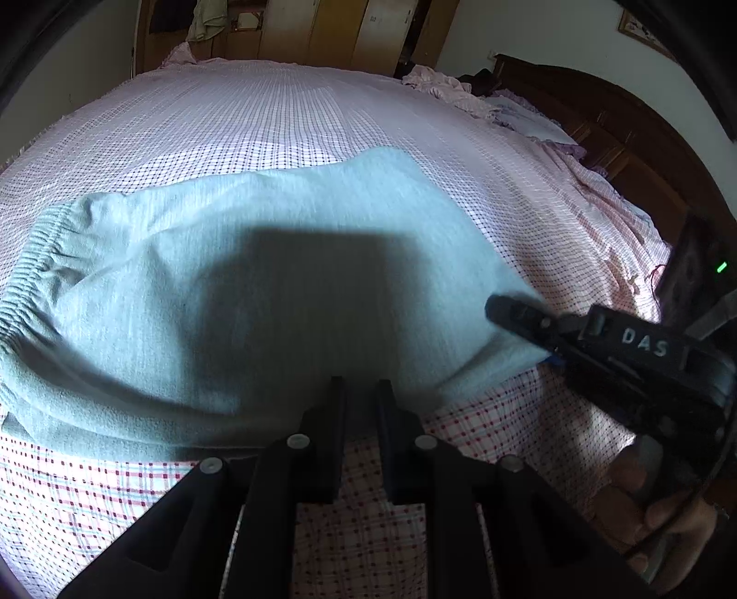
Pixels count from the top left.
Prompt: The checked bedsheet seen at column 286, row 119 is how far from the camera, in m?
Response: 0.323 meters.

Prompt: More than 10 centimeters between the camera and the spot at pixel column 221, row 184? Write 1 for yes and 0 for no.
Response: 1

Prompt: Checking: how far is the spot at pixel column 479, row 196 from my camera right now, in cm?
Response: 29.6 centimeters.

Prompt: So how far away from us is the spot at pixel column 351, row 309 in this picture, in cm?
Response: 15.1 centimeters.

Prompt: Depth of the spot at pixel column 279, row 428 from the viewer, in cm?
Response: 11.3 centimeters.

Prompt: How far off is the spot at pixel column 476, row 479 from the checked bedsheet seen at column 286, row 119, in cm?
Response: 43.5 centimeters.

